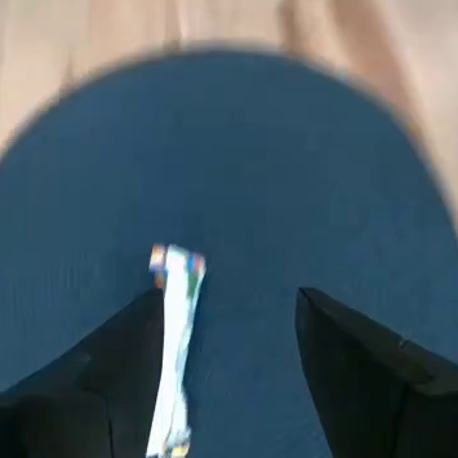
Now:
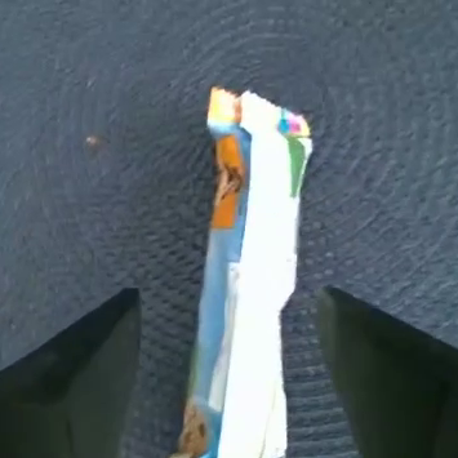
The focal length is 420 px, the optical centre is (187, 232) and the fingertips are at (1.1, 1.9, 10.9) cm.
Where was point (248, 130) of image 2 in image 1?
[167, 270]
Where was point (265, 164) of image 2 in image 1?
[173, 287]
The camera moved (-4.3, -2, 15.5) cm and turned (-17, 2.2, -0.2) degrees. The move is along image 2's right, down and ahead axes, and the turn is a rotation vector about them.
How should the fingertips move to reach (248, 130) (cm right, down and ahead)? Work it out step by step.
In image 1: (167, 270)
Lens distortion: small
Corrected for the turn = (167, 270) rotated by (17, -2.2, 0.2) degrees = (150, 144)
Shift in x = 150 - 248 = -98 px
Pixels from centre = 150 - 187 = -37 px
Depth = (focal length * move right - pixels from centre * move ahead) / shift = (420 * (-4.3) - (-37) * 15.5) / (-98) = (-1806 - (-573.5)) / (-98) = -1232.5 / (-98) = 12.6 cm
Right of the camera = (x - centre x) * depth / focal length = (248 - 187) * 12.6 / 420 = 1.8 cm
Down from the camera = (y - centre y) * depth / focal length = (130 - 232) * 12.6 / 420 = -3.1 cm
Offset = (right, down, depth) - fingertips = (1.8, -3.1, 12.6) - (1.1, 1.9, 10.9) = (0.7, -5.0, 1.7) cm
Would closing now pinch that exact spot? no
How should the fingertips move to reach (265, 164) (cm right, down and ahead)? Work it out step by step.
In image 1: (173, 287)
Lens distortion: small
Corrected for the turn = (173, 287) rotated by (17, -2.2, 0.2) degrees = (157, 161)
Shift in x = 157 - 265 = -108 px
Pixels from centre = 157 - 187 = -30 px
Depth = (focal length * move right - pixels from centre * move ahead) / shift = (420 * (-4.3) - (-30) * 15.5) / (-108) = (-1806 - (-465)) / (-108) = -1341 / (-108) = 12.4 cm
Right of the camera = (x - centre x) * depth / focal length = (265 - 187) * 12.4 / 420 = 2.3 cm
Down from the camera = (y - centre y) * depth / focal length = (164 - 232) * 12.4 / 420 = -2.0 cm
Offset = (right, down, depth) - fingertips = (2.3, -2.0, 12.4) - (1.1, 1.9, 10.9) = (1.2, -3.9, 1.5) cm
Would closing now pinch that exact spot? no
